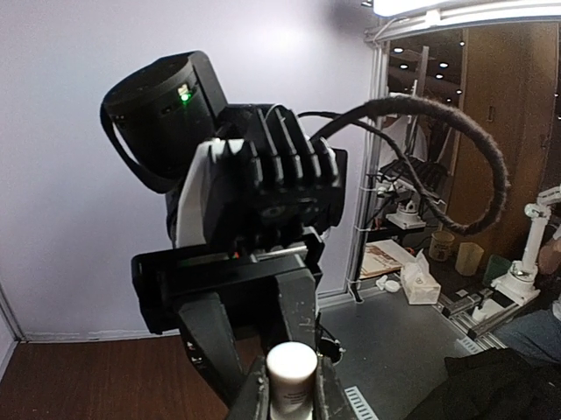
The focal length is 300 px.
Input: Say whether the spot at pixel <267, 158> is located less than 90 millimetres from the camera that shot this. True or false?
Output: True.
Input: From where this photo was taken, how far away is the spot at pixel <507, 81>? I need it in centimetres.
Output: 188.9 centimetres.
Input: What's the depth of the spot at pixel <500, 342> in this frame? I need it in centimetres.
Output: 63.4 centimetres.
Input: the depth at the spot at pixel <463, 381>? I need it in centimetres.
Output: 47.4 centimetres.
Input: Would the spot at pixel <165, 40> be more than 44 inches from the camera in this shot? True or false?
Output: False.
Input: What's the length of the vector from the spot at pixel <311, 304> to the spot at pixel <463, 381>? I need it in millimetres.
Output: 574 millimetres.
